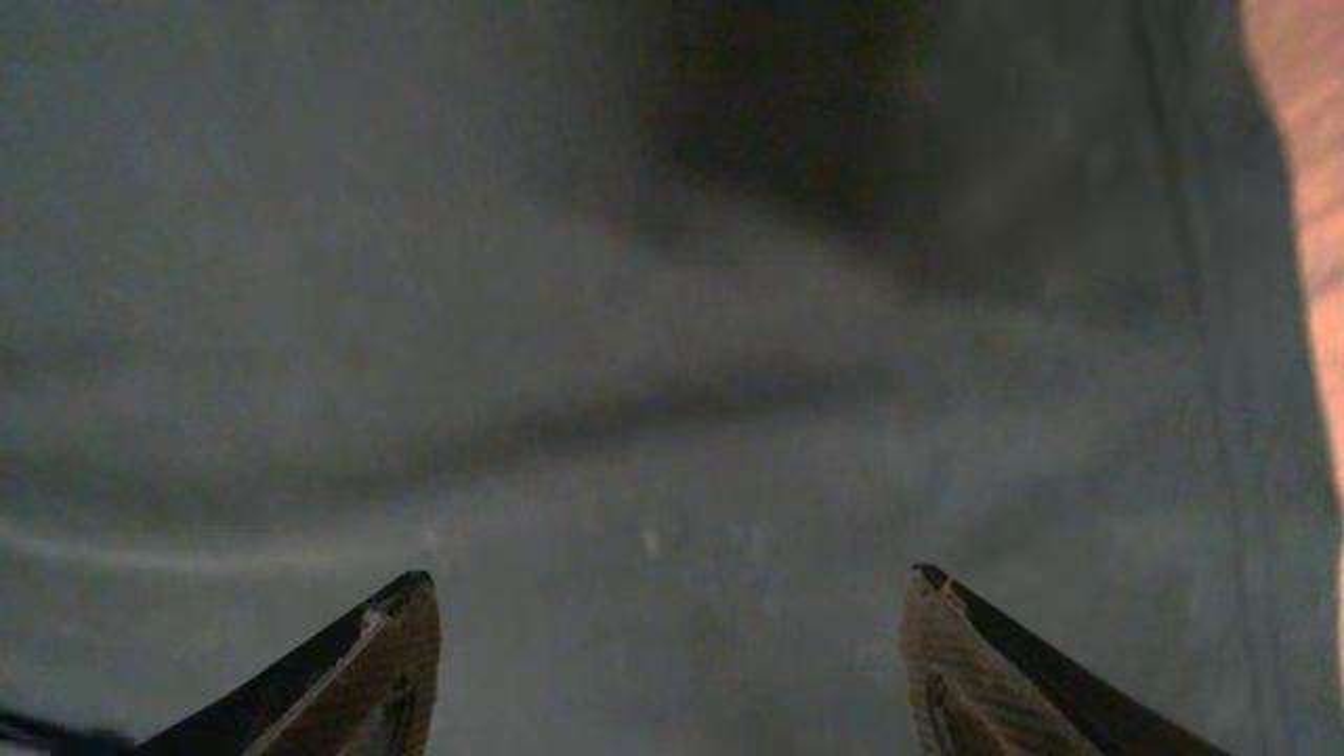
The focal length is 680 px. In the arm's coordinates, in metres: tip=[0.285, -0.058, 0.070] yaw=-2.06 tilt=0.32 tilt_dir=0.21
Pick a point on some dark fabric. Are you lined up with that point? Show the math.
Dark fabric: pixel (633, 313)
Spot straight below the gripper: (733, 454)
Gap right in the picture ≈ -0.027 m
Gap up in the picture ≈ 0.036 m
Picture right, in the arm's axes = (cos(yaw), sin(yaw)) = (cos(-2.06), sin(-2.06)) = (-0.470, -0.883)
Picture up, in the arm's axes = (-sin(yaw), cos(yaw)) = (0.883, -0.470)
Move = gap right × picture right + gap up × picture up = -0.027 × (-0.470, -0.883) + 0.036 × (0.883, -0.470) = (0.044, 0.007) m
Goal = tip + move = (0.285, -0.058) + (0.044, 0.007) = (0.329, -0.051) m
Length of the move = √(0.044² + 0.007²) = 0.045 m
Lined up (within 0.02 m)? 0.045 ≥ 0.02, so no
